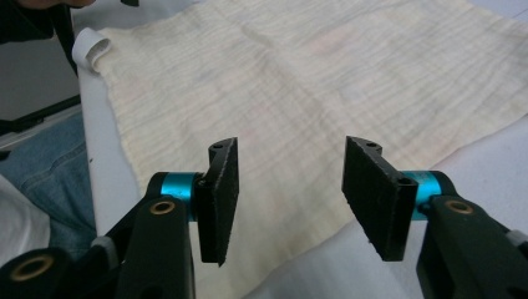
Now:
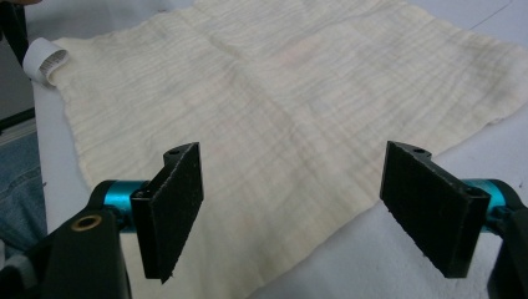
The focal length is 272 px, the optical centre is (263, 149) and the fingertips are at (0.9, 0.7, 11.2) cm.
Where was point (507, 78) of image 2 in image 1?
out of view
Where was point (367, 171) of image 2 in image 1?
[397, 156]
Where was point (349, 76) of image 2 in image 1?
[380, 65]
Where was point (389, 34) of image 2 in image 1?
[423, 23]
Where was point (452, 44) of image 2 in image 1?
[492, 32]
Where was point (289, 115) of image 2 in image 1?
[319, 101]
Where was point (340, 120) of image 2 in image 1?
[370, 107]
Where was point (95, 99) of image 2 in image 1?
[135, 84]
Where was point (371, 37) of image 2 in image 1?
[405, 27]
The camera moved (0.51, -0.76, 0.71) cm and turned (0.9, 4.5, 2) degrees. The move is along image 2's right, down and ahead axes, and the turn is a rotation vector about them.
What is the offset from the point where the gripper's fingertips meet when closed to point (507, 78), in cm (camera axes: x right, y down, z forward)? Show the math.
In image 1: out of view, so can't triangulate
Estimated depth ~ 17.6 cm
Right of the camera ~ 16.0 cm
Down from the camera ~ -4.6 cm
From the fingertips = (right, down, depth) - fingertips = (16.0, -4.6, 17.6) - (0.9, 0.7, 11.2) = (15.1, -5.3, 6.4) cm
If I closed now, would that point be between the fingertips? no
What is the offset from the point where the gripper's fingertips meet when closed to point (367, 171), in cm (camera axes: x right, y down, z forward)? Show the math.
In image 1: (397, 156)
Lens distortion: small
With the camera's turn undone = (397, 156) rotated by (-0.9, -4.5, -2) degrees = (372, 156)
Parallax in y = 156 - 171 = -15 px
Pixels from centre = 156 - 149 = 7 px
Depth = (focal length * move down - pixels from centre * move ahead) / parallax = (272 * (-0.76) - 7 * 0.71) / (-15) = (-206.72 - 4.97) / (-15) = -211.69 / (-15) = 14.1 cm
Right of the camera = (x - centre x) * depth / focal length = (367 - 263) * 14.1 / 272 = 5.4 cm
Down from the camera = (y - centre y) * depth / focal length = (171 - 149) * 14.1 / 272 = 1.1 cm
From the fingertips = (right, down, depth) - fingertips = (5.4, 1.1, 14.1) - (0.9, 0.7, 11.2) = (4.5, 0.4, 2.9) cm
If I closed now, would that point be between the fingertips? no
